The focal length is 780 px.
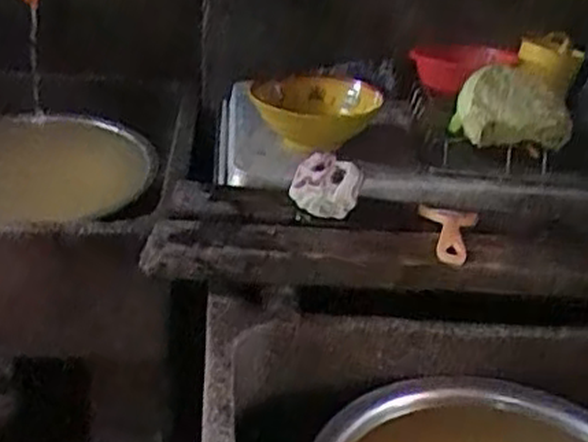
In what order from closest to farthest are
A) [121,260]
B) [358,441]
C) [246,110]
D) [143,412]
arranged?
[358,441] < [121,260] < [246,110] < [143,412]

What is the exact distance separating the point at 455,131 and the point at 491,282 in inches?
9.95

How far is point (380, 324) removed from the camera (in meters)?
0.785

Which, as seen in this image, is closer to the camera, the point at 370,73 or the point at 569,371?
the point at 569,371

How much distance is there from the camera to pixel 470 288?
822mm

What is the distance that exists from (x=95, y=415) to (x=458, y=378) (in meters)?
0.627

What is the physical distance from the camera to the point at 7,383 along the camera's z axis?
1.217m

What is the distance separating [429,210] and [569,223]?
0.205 metres

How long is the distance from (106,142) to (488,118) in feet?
2.000

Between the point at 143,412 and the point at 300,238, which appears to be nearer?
the point at 300,238

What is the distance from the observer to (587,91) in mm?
1213

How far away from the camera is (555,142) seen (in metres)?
1.024

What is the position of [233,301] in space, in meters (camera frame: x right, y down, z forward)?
(-0.060, 0.080, 0.776)

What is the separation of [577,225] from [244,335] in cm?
46.3

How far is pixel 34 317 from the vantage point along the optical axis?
1009 mm

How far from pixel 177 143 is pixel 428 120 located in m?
0.540

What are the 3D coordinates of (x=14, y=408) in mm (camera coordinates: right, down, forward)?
(-439, 294, 1219)

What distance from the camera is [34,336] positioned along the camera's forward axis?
101.5cm

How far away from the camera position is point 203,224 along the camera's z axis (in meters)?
0.824

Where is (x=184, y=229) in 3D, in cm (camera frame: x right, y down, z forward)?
(-11.4, 0.9, 81.4)

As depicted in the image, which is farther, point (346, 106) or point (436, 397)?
point (346, 106)

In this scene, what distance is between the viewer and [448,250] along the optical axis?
79.4 centimetres

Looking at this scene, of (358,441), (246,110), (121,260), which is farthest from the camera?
(246,110)
